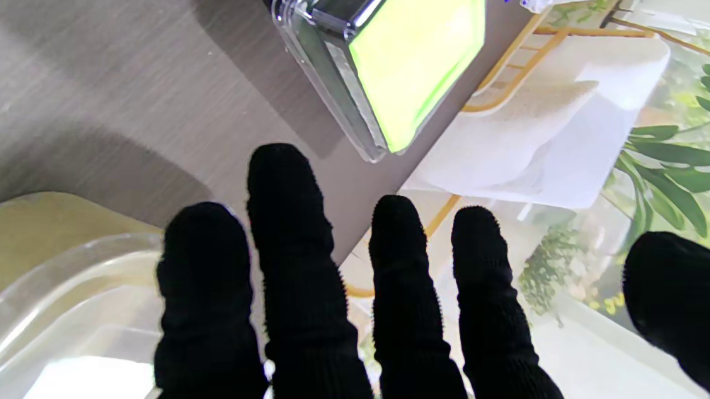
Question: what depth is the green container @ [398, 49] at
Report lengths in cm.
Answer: roughly 22.4 centimeters

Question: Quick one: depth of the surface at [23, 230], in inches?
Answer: roughly 6.1 inches

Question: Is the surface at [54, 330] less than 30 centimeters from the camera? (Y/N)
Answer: Y

